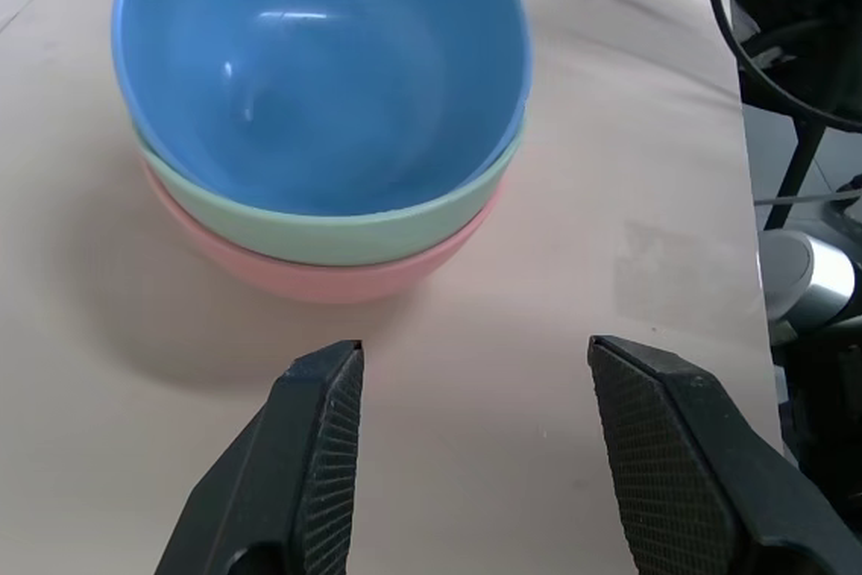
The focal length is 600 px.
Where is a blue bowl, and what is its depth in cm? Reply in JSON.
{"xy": [319, 67], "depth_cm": 25.3}
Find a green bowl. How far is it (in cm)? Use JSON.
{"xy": [336, 229], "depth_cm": 16.6}
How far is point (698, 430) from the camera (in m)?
0.067
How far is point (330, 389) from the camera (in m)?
0.076
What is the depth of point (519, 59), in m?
0.202
